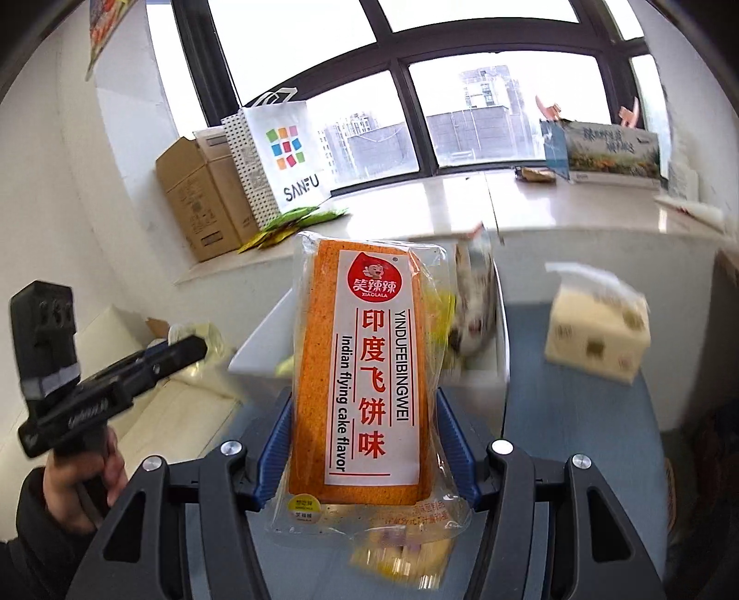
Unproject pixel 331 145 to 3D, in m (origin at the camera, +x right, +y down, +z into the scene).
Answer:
(-0.122, -0.646, 0.905)

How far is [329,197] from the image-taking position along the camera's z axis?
988mm

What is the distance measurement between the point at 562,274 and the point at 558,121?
1.570 ft

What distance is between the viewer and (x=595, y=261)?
31.9 cm

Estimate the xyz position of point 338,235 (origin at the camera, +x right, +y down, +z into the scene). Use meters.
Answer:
(-0.050, -0.167, 0.543)

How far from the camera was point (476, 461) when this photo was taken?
2.75 inches

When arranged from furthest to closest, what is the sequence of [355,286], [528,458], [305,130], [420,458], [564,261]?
[305,130] > [564,261] > [355,286] > [420,458] > [528,458]

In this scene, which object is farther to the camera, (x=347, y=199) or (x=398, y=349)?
(x=347, y=199)

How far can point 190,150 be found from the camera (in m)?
0.577

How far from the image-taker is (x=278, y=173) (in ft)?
2.445

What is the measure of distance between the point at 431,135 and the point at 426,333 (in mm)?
911

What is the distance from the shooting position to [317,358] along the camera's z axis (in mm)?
115

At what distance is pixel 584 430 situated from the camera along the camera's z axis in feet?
0.714

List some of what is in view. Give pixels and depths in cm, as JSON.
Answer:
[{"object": "tissue box", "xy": [596, 323], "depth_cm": 23.6}, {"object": "blue-grey counter", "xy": [578, 416], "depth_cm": 23.4}, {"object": "long orange flatbread packet", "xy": [365, 369], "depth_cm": 11.4}]

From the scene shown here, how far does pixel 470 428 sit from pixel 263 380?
0.240 m

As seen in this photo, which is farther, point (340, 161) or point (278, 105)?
point (340, 161)

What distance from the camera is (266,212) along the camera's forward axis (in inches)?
30.32

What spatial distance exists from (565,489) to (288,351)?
0.380 meters
